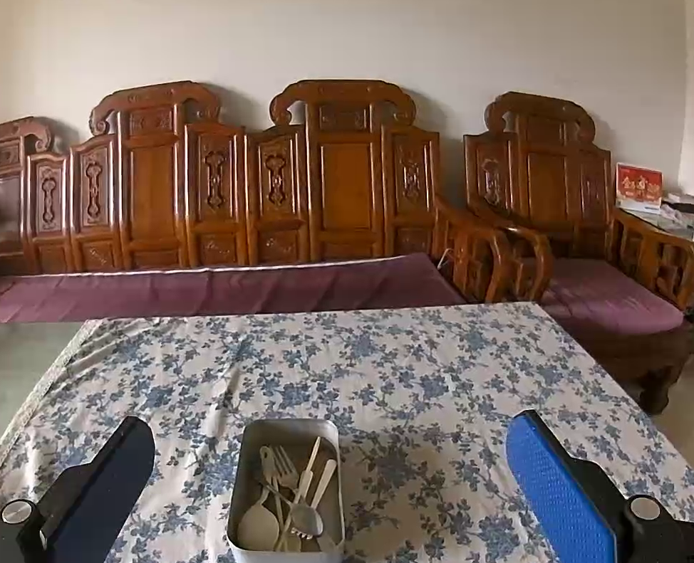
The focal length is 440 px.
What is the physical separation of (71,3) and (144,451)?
6.318ft

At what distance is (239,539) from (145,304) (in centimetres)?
97.7

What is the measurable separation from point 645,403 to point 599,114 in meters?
1.21

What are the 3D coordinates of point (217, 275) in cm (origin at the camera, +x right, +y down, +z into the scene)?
(-43.7, -2.3, 144.1)

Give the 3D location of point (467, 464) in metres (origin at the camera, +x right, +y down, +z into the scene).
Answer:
(0.167, 0.249, 0.548)

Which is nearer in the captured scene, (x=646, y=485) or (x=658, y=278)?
(x=646, y=485)

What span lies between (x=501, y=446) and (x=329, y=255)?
1097mm

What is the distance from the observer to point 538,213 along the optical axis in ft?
5.33

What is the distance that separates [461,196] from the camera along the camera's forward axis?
1662 millimetres

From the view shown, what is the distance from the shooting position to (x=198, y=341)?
0.83m

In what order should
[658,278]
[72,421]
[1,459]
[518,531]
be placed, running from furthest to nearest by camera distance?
[658,278], [72,421], [1,459], [518,531]

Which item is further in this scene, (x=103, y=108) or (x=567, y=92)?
(x=567, y=92)

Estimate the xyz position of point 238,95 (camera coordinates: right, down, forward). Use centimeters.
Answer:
(-39.4, -68.9, 147.6)

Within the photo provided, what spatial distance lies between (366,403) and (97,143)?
1.43m

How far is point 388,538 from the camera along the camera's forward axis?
440 millimetres

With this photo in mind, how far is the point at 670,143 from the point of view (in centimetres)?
165.3

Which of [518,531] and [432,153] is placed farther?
[432,153]

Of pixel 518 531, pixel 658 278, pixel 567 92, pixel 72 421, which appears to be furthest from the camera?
pixel 567 92

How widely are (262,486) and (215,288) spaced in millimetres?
908

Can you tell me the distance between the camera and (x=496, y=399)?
0.68 metres

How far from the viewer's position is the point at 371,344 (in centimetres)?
84.1

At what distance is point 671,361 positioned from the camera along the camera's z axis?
47.42 inches

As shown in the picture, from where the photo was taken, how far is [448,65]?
59.12 inches
